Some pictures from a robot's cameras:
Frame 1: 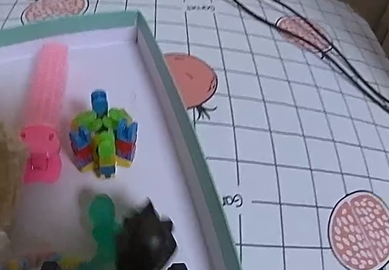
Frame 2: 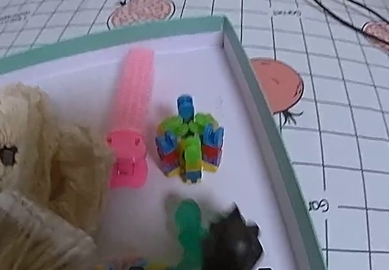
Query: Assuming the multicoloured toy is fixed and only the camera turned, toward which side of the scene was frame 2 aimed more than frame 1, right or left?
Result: Left
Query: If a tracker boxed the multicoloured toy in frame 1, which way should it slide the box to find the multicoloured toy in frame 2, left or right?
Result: Right
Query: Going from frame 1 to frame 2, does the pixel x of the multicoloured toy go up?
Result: Yes
